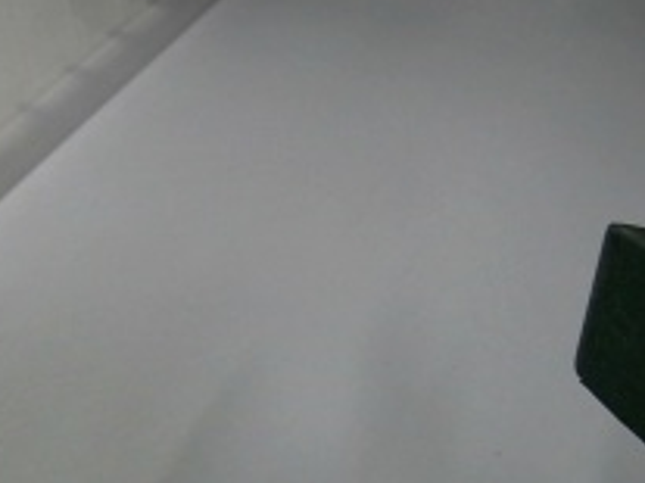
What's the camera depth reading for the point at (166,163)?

Roughly 209 millimeters.

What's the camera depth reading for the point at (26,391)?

Roughly 152 millimeters.

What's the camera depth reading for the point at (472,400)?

Roughly 157 millimeters.

